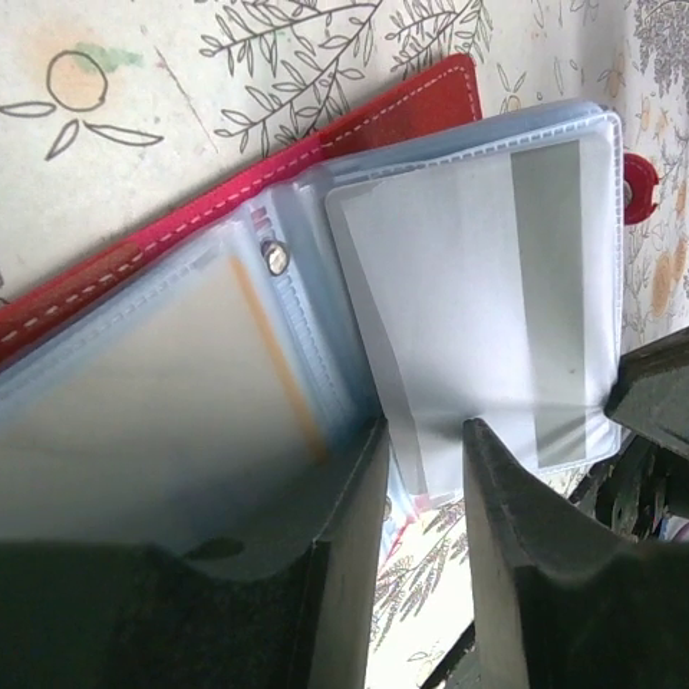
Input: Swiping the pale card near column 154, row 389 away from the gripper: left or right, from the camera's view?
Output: Left.
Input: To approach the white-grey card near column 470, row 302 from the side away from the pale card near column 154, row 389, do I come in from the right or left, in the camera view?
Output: Right.
